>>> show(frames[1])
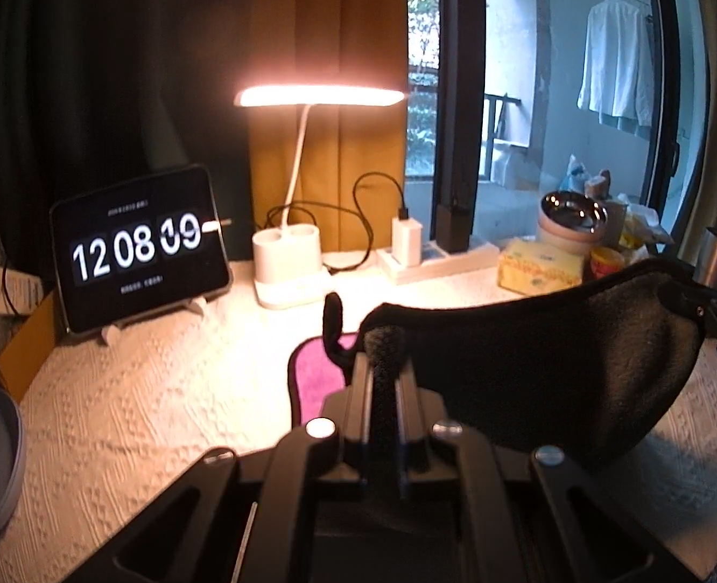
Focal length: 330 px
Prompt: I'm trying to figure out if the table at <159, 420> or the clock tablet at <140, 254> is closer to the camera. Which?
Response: table

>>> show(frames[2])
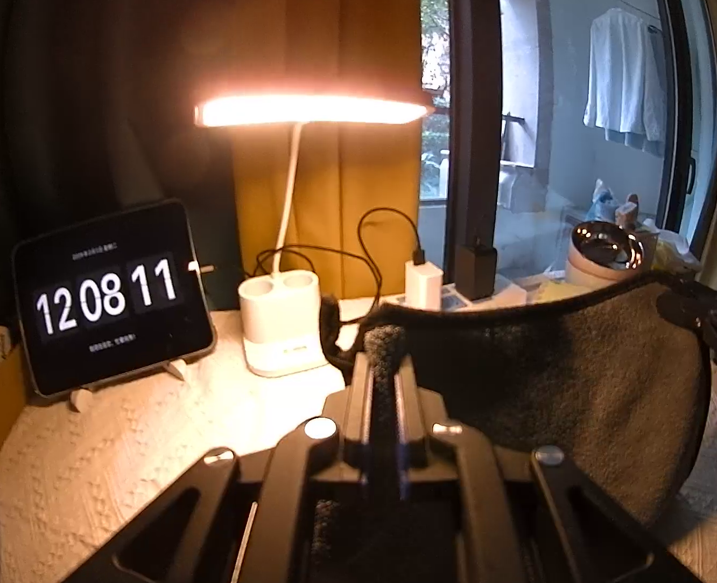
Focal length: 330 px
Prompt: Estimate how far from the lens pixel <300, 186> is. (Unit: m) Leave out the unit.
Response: 0.364

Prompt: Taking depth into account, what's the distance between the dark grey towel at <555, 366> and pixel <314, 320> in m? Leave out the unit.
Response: 0.279

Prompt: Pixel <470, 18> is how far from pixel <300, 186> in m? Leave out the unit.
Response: 0.404

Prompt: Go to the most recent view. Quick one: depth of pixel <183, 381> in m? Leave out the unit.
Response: 0.314

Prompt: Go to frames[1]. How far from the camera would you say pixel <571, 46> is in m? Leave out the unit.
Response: 1.372

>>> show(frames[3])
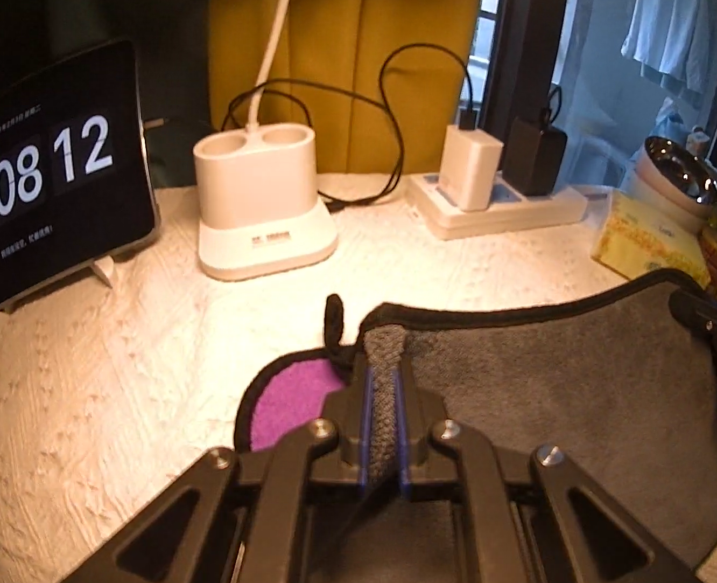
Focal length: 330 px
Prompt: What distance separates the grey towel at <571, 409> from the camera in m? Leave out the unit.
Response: 0.136

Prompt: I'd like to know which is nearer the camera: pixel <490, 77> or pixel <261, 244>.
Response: pixel <261, 244>

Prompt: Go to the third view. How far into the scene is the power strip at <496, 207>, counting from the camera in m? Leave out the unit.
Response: 0.250

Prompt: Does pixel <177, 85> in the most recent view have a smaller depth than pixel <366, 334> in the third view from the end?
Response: No

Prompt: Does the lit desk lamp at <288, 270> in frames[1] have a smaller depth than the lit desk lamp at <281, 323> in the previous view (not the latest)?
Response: No

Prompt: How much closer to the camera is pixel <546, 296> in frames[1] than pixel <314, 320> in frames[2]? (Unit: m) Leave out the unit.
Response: 0.216

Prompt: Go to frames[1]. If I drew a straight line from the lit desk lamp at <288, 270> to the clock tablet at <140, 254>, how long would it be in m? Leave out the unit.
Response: 0.207

